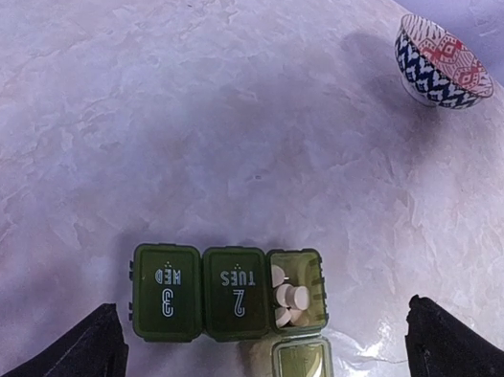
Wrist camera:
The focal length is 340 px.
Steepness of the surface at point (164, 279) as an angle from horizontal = 5°
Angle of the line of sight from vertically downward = 34°
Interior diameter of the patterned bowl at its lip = 11.1 cm
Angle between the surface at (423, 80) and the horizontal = 68°
